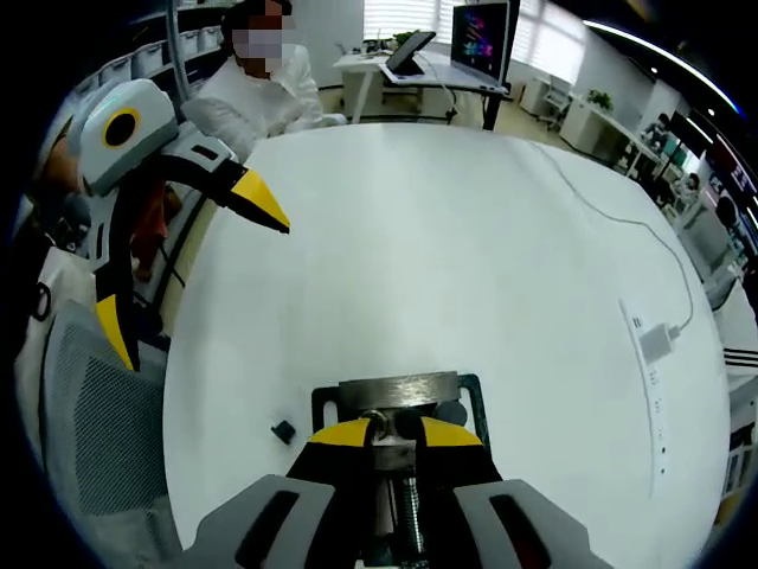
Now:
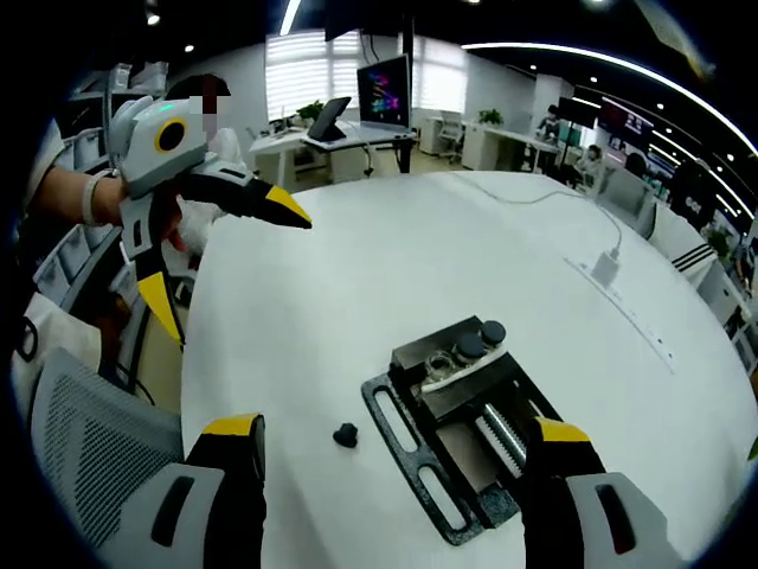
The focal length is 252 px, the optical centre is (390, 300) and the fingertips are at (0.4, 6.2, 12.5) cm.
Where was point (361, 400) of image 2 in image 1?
[310, 403]
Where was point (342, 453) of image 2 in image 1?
[276, 445]
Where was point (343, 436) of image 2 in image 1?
[280, 432]
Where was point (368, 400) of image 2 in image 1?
[315, 407]
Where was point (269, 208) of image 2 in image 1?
[239, 202]
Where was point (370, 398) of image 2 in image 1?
[317, 406]
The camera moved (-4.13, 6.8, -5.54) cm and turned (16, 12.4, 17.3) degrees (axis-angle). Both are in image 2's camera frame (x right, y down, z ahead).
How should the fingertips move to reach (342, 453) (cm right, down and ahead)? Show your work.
In image 1: (276, 445)
Lens distortion: too large to triangulate
Depth by eye ≈ 16.1 cm
Right of the camera ≈ -3.5 cm
Down from the camera ≈ 11.4 cm
From the fingertips = (right, down, depth) - fingertips = (-3.5, 11.4, 16.1) - (0.4, 6.2, 12.5) = (-3.9, 5.2, 3.6) cm
Would the fingertips close on that exact spot? no
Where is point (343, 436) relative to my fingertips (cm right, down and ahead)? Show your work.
In image 1: (280, 432)
Lens distortion: too large to triangulate
Depth by eye ≈ 16.1 cm
Right of the camera ≈ -3.4 cm
Down from the camera ≈ 9.8 cm
From the fingertips = (right, down, depth) - fingertips = (-3.4, 9.8, 16.1) - (0.4, 6.2, 12.5) = (-3.8, 3.6, 3.6) cm
Would the fingertips close on that exact spot? no
